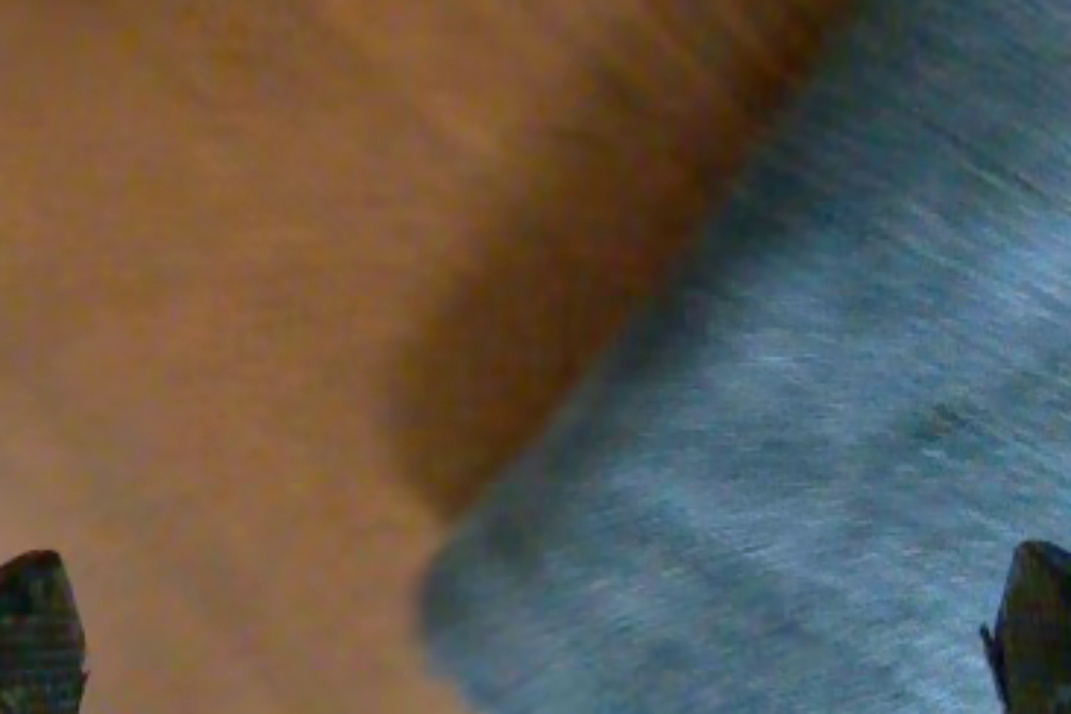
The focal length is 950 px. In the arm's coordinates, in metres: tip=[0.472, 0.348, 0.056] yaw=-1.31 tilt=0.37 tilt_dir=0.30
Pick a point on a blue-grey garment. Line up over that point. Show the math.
Blue-grey garment: pixel (1066, 308)
Where the gripper would land: (545, 475)
Error right in the picture ≈ 0.067 m
Error up in the picture ≈ 0.026 m
Picture right, in the arm's axes = (cos(yaw), sin(yaw)) = (cos(-1.31), sin(-1.31)) = (0.258, -0.966)
Picture up, in the arm's axes = (-sin(yaw), cos(yaw)) = (0.966, 0.258)
Move = error right · picture right + error up · picture up = 0.067 · (0.258, -0.966) + 0.026 · (0.966, 0.258) = (0.042, -0.058) m
New position = tip + move = (0.472, 0.348) + (0.042, -0.058) = (0.514, 0.290) m
Length of the move = √(0.042² + (-0.058)²) = 0.072 m
Already lined up (within 0.02 m)? 0.072 ≥ 0.02, so no
